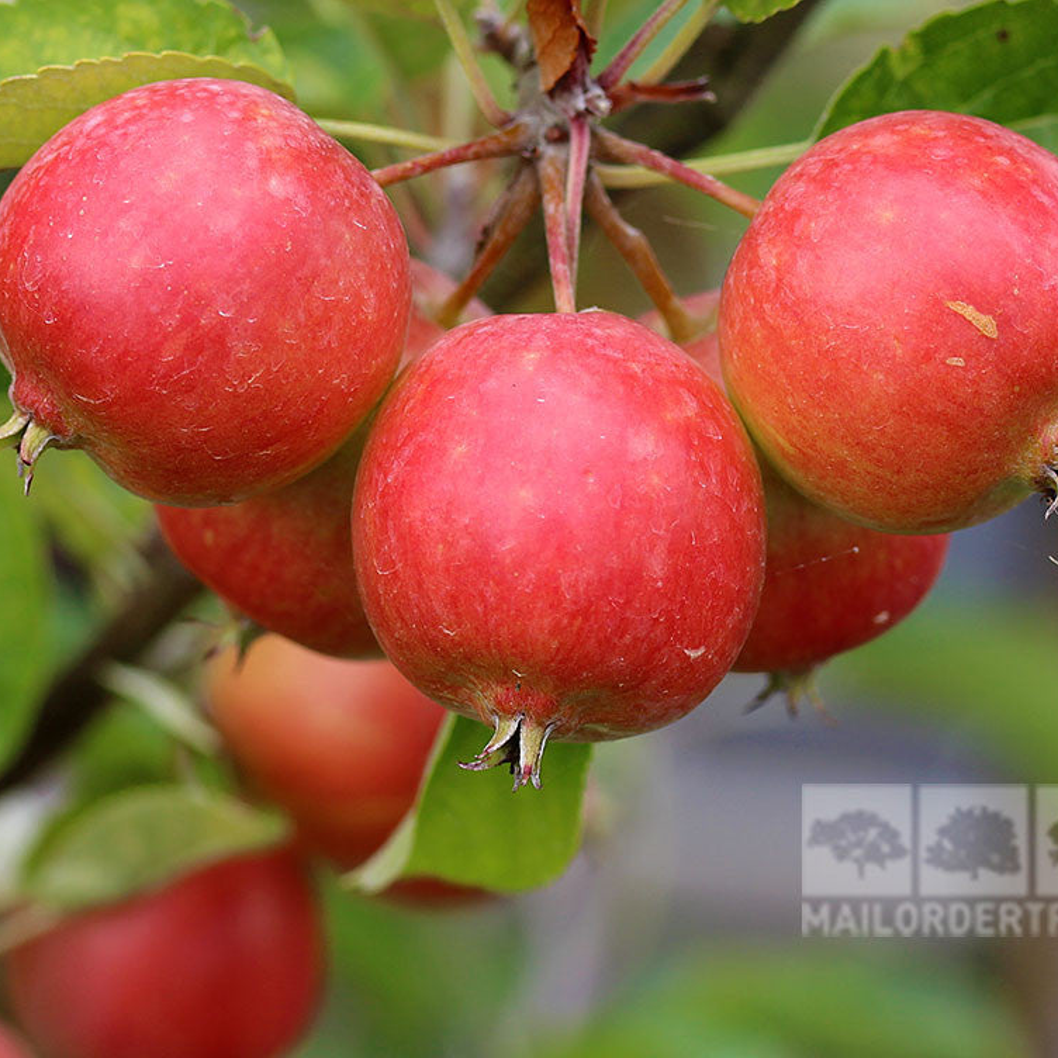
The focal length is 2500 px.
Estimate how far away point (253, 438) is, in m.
0.242
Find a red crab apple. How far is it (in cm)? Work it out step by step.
Pixel: (557, 531)
Edges: (532, 315), (583, 737)
Apparent span = √((583 - 532)² + (737 - 315)²) = 425 px
Actual span ≈ 4.1 cm
Depth = focal length × actual span / apparent span = 2500 × 4.1 / 425 = 24.1 cm
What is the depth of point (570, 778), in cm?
28.8
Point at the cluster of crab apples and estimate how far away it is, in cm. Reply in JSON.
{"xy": [562, 418], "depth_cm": 23.8}
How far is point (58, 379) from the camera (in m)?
0.242
